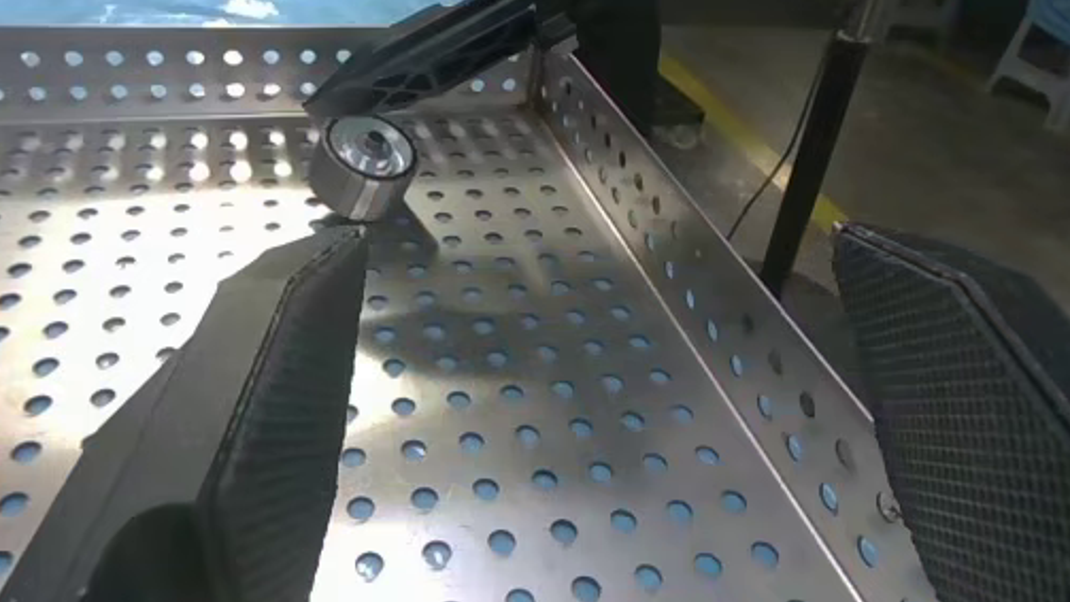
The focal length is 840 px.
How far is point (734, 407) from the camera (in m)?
0.228
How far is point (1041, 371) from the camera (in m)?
0.068
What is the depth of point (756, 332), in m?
0.227
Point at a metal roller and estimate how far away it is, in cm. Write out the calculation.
Pixel: (364, 156)
Edge pixels: (338, 212), (384, 120)
Size in pixels = √((384 − 338)² + (212 − 120)²) = 103 px
Physical size ≈ 3.5 cm
Distance = focal length × physical size / size in pixels = 840 × 3.5 / 103 = 28.5 cm
